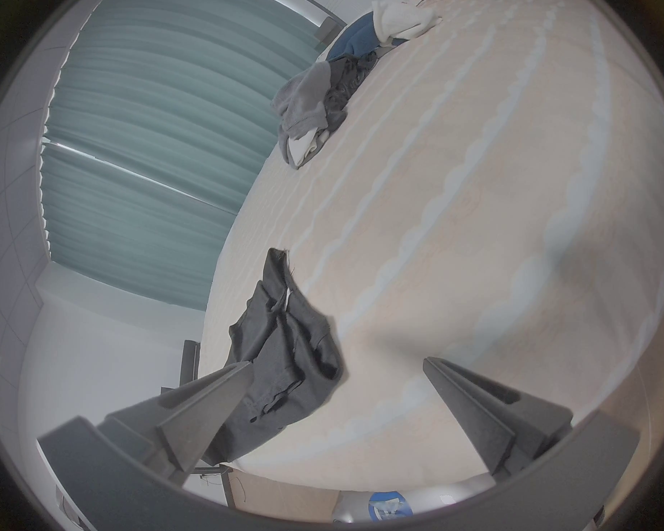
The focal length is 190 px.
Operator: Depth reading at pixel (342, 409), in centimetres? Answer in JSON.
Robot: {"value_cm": 12.3}
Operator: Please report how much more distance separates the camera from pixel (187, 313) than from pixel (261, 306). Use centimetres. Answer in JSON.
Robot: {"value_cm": 183.1}
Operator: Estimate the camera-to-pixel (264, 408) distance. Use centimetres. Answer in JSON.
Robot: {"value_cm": 17.3}
